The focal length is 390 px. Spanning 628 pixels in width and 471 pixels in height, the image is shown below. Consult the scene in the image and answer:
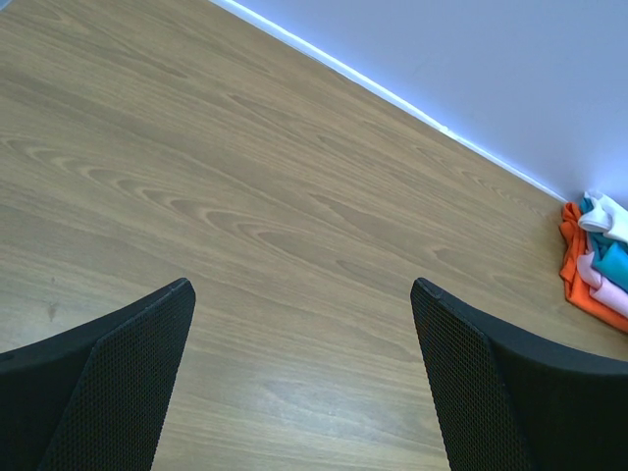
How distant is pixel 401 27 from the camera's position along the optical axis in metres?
0.537

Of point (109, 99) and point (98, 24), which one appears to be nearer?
point (109, 99)

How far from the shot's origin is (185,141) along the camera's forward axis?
415 mm

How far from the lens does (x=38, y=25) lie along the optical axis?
1.288 ft

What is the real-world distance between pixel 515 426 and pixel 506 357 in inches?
0.50

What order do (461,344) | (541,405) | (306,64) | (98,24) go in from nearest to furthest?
1. (541,405)
2. (461,344)
3. (98,24)
4. (306,64)

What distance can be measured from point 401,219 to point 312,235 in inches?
5.61

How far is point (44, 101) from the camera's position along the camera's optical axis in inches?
14.30

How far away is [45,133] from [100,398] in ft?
1.178

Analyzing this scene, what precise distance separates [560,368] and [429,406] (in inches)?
15.67

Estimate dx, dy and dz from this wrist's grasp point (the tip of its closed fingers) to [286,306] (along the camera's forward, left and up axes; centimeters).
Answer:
(24.1, 2.5, -4.9)

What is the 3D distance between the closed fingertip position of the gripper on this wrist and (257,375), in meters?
0.232

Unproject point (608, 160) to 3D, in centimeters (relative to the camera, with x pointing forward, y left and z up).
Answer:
(65.9, -50.7, 13.8)

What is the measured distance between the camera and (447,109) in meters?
0.632

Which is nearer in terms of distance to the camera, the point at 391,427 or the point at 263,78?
the point at 391,427

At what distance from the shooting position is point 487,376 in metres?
0.085

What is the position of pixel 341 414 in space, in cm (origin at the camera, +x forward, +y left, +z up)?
(37.1, -2.5, -16.9)

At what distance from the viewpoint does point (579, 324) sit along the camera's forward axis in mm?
599

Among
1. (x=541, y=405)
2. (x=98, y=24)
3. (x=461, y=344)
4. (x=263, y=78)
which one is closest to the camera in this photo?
(x=541, y=405)

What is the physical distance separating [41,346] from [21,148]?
1.113 feet

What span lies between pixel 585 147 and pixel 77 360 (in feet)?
2.568

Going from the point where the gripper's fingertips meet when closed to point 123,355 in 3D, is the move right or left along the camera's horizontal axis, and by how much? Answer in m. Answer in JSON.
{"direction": "left", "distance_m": 0.043}

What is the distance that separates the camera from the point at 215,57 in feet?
1.582

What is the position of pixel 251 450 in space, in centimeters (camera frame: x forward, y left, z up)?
(32.3, 5.5, -17.9)

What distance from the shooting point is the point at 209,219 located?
1.283 feet

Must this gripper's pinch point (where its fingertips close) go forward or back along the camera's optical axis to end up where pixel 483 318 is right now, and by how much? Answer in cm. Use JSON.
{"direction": "back", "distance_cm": 4.7}

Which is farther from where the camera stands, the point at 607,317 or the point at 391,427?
the point at 607,317
